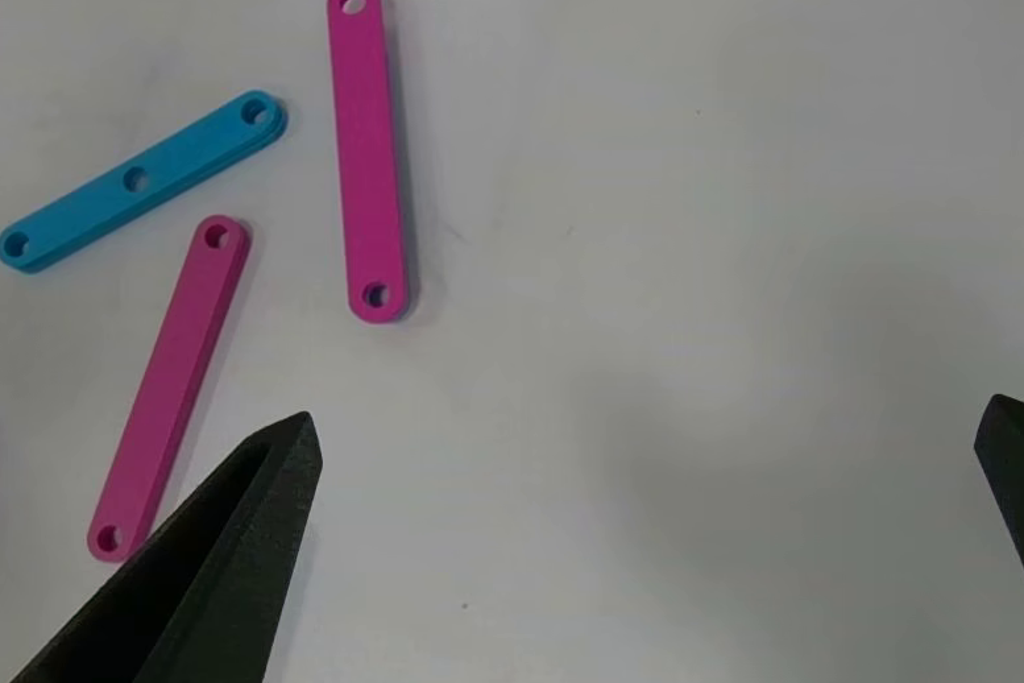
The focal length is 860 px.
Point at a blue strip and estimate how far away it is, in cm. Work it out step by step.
Location: (240, 128)
Edges: (3, 261), (279, 106)
Apparent span = √((279 - 3)² + (261 - 106)²) = 317 px
True span ≈ 11.9 cm
Distance from the camera = focal length × true span / apparent span = 860 × 11.9 / 317 = 32.3 cm
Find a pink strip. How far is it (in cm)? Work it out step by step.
Location: (152, 434)
Edges: (108, 560), (228, 220)
Apparent span = √((228 - 108)² + (560 - 220)²) = 361 px
True span ≈ 12.8 cm
Distance from the camera = focal length × true span / apparent span = 860 × 12.8 / 361 = 30.5 cm
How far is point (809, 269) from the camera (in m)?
0.288
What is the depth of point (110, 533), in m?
0.299
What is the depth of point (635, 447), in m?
0.285
